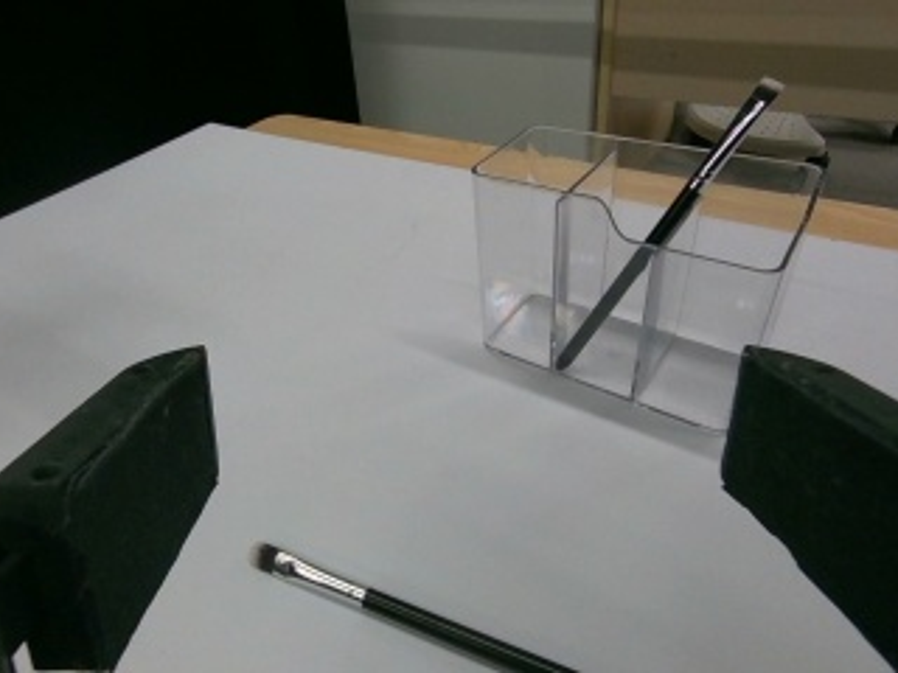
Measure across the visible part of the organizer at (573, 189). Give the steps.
Physical span ~ 12.6 cm
Opposite edges: (476, 196), (777, 303)
Span in pixels = sqrt((777 - 476)**2 + (303 - 196)**2) = 319 px
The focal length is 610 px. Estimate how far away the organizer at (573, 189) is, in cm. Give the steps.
Depth = focal length * physical span / span in pixels = 610 * 12.6 / 319 = 24.1 cm
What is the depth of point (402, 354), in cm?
33.2
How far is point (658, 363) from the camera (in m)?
0.262
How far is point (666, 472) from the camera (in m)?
0.252
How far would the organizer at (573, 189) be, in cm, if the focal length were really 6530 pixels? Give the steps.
Depth = focal length * physical span / span in pixels = 6530 * 12.6 / 319 = 257.9 cm
